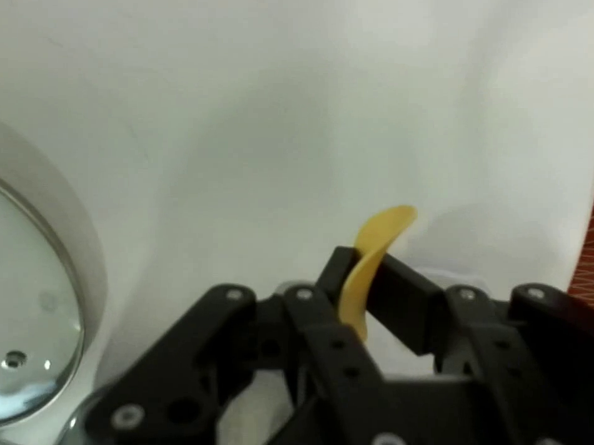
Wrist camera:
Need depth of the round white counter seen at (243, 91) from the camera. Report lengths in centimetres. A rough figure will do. 19 cm
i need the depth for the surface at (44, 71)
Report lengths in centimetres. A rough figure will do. 19 cm
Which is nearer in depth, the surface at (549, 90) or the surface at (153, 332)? the surface at (549, 90)
